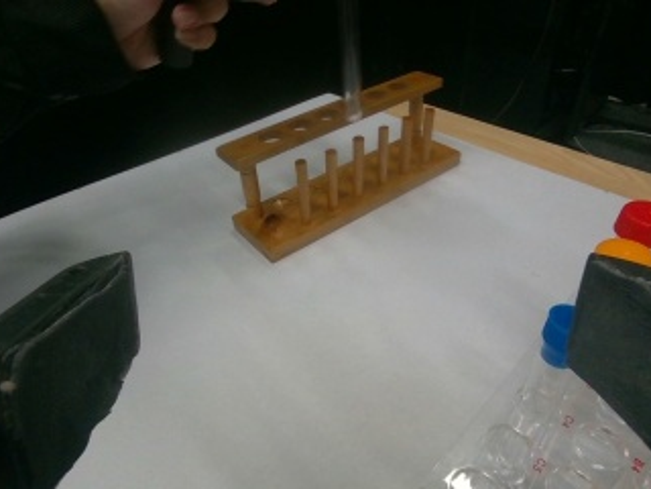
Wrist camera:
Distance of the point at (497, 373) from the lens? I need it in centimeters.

27.9 cm

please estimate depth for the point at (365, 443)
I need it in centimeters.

24.7 cm

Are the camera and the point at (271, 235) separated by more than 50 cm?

Nope

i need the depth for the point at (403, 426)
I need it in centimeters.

25.4 cm

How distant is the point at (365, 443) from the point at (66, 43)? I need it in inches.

11.8 in

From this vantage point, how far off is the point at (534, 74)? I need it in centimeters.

144.9 cm

